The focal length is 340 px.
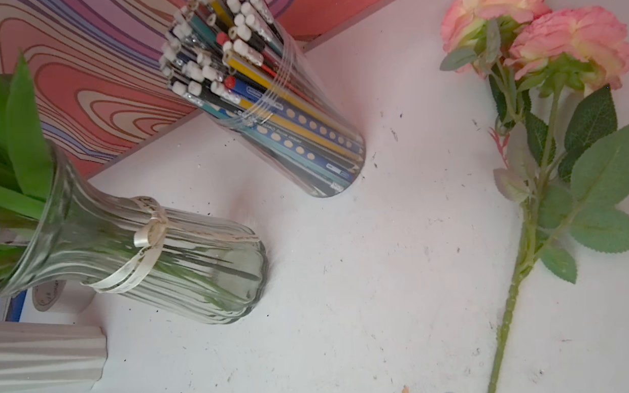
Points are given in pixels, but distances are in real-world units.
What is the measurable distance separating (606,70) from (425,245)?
0.17 meters

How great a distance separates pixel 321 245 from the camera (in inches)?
13.86

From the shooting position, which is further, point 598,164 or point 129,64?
point 129,64

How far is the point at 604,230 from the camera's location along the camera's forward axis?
0.732 ft

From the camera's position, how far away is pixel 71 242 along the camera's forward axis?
0.22 meters

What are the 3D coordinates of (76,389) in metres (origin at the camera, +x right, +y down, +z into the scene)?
(-0.314, 0.239, 0.443)

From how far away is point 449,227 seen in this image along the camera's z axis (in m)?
0.29

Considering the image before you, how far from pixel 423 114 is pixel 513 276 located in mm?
168

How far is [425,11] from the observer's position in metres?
0.39

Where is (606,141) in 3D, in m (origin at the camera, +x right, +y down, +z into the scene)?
(0.193, -0.033, 0.222)

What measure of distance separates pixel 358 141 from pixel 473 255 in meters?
0.15

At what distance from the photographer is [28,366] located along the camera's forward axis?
391 mm

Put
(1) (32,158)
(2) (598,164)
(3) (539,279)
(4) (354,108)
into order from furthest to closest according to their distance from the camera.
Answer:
(4) (354,108) → (3) (539,279) → (2) (598,164) → (1) (32,158)

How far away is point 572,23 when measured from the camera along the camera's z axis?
239 mm

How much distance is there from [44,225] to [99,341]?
0.34 m

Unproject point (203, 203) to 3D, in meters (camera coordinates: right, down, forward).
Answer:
(-0.150, 0.010, 0.466)

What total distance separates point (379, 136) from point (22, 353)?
18.19 inches

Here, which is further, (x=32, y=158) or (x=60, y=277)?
(x=60, y=277)

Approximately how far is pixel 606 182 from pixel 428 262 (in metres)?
0.13

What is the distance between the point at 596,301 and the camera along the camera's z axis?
8.92 inches

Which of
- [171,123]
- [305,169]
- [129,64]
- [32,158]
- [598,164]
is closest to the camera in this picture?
[32,158]

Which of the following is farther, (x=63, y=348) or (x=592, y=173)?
(x=63, y=348)

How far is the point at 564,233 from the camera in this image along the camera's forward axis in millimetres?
249
